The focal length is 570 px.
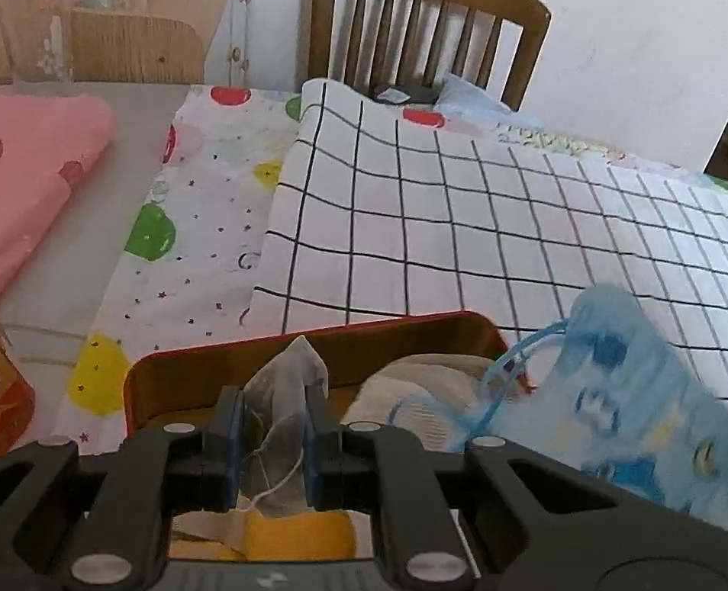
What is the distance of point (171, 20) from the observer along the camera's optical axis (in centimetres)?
48.8

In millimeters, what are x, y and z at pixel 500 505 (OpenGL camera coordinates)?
(21, -30, -78)

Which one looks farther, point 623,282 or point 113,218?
point 623,282

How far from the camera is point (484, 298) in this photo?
0.393 m

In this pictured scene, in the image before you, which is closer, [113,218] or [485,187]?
[113,218]

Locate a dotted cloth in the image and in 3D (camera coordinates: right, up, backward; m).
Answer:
(198, 213), at (-0.119, 0.060, -0.399)

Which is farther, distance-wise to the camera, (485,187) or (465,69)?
(465,69)

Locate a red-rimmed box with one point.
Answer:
(314, 329)

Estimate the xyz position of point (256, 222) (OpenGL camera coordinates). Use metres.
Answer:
(-0.077, 0.053, -0.403)

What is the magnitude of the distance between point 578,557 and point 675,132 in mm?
1579

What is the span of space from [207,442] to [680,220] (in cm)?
55.6

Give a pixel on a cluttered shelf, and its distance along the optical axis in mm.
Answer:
(93, 8), 481 mm

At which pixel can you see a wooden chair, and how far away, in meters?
(428,14), 1.041 meters

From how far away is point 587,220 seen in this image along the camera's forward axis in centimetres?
48.0

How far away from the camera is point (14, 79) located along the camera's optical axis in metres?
0.471

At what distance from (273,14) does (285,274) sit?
0.913m

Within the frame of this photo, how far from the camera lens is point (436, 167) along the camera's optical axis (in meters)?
0.484

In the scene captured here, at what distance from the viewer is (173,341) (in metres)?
0.320

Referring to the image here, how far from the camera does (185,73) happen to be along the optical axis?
0.525 metres

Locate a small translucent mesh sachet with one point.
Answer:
(285, 384)

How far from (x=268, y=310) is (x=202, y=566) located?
0.288 m

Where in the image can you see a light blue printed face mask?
(641,405)

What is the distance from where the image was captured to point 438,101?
3.201 ft
